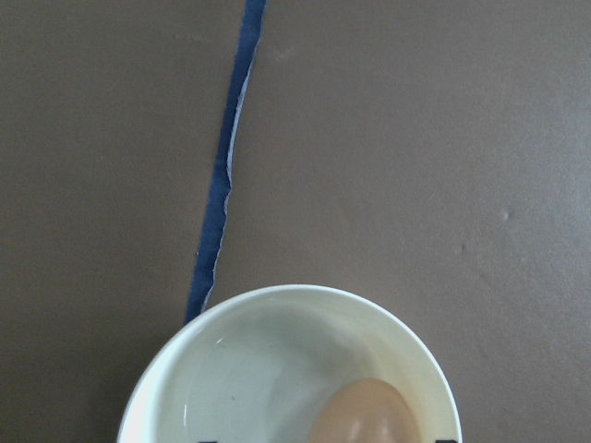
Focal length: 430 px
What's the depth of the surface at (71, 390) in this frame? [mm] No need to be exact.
~182 millimeters.
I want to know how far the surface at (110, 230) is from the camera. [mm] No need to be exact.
~189 millimeters.
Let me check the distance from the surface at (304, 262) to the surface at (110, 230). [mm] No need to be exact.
~87 millimeters.
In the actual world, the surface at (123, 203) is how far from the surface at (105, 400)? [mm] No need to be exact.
~85 millimeters.
